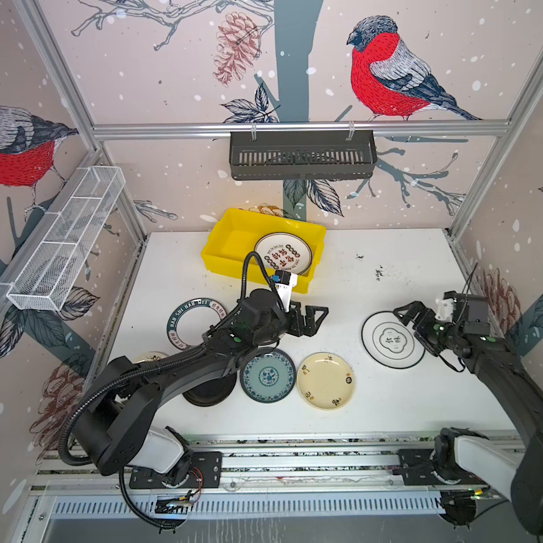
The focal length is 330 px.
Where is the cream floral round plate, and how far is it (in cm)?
(326, 379), 87.5 cm
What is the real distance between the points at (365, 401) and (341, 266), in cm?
44.8
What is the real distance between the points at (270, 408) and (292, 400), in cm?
5.9
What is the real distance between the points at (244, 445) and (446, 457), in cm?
45.5
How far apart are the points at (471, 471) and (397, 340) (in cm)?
39.1
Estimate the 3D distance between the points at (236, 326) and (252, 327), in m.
0.04
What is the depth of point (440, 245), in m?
1.23
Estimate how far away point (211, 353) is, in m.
0.58
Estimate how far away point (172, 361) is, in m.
0.52
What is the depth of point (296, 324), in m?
0.73
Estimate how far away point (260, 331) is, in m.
0.69
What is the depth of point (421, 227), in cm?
127.7
